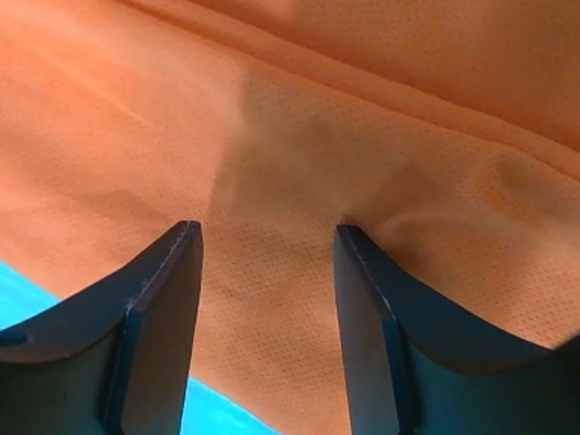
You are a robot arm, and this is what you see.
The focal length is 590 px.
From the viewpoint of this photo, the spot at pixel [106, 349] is 7.4 centimetres away.
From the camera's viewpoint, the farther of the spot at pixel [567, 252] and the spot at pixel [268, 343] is the spot at pixel [268, 343].
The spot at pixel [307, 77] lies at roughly 13.7 centimetres from the camera.
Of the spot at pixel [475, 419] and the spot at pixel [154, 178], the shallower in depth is the spot at pixel [475, 419].
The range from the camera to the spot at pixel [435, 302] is 9.5 centimetres.
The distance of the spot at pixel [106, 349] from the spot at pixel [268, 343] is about 10.4 centimetres.
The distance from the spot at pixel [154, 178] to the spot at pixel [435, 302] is 9.8 centimetres.
